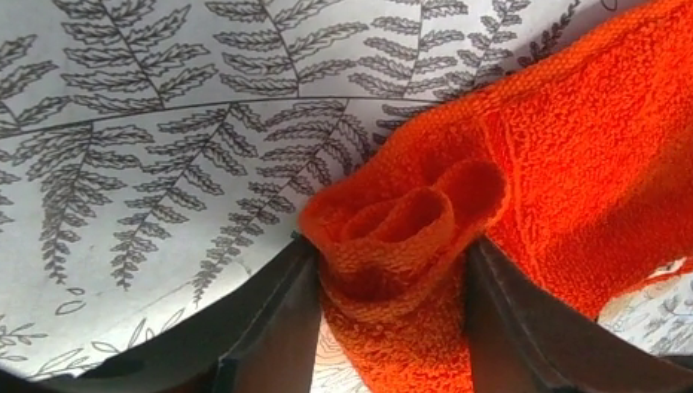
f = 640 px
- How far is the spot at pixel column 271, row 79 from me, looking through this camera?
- The spot at pixel column 271, row 79 appears at a camera distance of 116 millimetres.
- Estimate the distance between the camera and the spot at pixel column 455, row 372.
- The estimated depth of the spot at pixel column 455, row 372 from the camera is 148 millimetres.
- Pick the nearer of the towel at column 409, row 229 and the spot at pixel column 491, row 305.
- For the towel at column 409, row 229 versus the spot at pixel column 491, row 305, closer to the camera is the spot at pixel column 491, row 305.
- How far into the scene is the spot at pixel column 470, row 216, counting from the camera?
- From where the picture was taken, the spot at pixel column 470, row 216 is about 134 millimetres away.
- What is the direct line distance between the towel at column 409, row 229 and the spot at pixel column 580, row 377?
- From the towel at column 409, row 229 to the spot at pixel column 580, row 377 it is 65 millimetres.
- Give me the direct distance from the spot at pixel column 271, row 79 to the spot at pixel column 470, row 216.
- A string stretched from the spot at pixel column 271, row 79 to the spot at pixel column 470, row 216 would measure 50 millimetres.
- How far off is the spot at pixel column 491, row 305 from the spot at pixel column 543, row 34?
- Measured point to point, the spot at pixel column 543, row 34 and the spot at pixel column 491, row 305 are 71 millimetres apart.
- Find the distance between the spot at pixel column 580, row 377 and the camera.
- From where the picture was taken, the spot at pixel column 580, row 377 is about 68 millimetres away.
